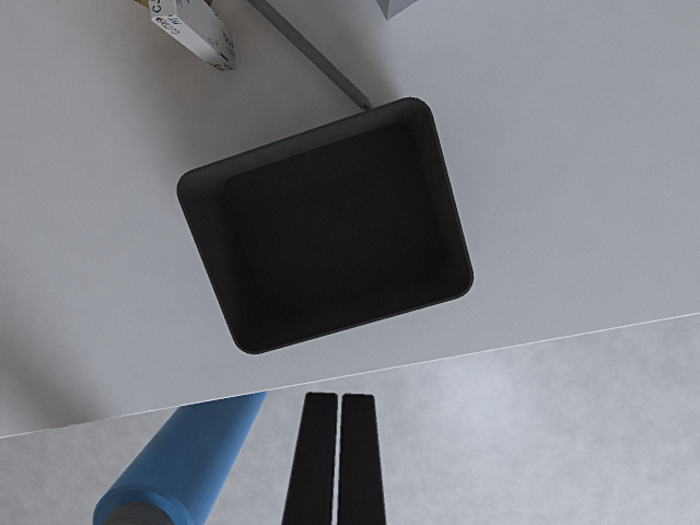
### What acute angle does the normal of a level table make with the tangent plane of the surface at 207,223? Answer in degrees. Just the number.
0

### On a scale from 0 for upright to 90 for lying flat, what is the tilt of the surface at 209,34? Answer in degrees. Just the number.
0

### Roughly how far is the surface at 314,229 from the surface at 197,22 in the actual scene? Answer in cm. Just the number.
14

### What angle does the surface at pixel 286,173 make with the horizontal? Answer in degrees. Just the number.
0

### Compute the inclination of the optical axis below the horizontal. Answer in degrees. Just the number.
78

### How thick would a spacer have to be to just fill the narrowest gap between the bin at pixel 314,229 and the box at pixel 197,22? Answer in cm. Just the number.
7

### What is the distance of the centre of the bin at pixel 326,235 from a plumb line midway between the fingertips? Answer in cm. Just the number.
4

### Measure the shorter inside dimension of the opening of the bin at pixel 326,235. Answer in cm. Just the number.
11

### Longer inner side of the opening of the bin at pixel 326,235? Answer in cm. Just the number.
14

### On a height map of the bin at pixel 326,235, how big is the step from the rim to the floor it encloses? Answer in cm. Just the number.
7

